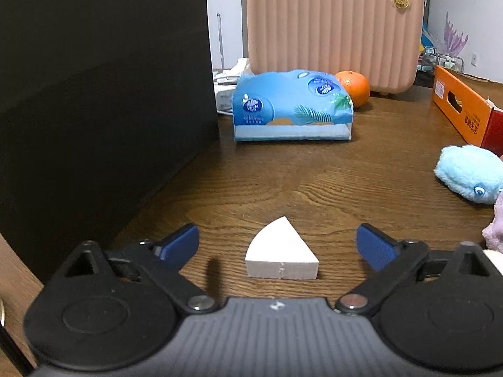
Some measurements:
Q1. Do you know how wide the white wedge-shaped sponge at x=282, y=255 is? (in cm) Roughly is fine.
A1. 4

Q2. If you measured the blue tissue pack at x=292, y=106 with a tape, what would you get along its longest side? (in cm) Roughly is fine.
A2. 13

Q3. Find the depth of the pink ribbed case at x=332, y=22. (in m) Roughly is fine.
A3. 0.37

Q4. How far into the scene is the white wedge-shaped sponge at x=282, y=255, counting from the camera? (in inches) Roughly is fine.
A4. 6

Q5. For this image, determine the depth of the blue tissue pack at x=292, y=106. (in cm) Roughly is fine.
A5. 27

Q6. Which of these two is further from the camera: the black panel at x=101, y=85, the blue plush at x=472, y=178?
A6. blue plush

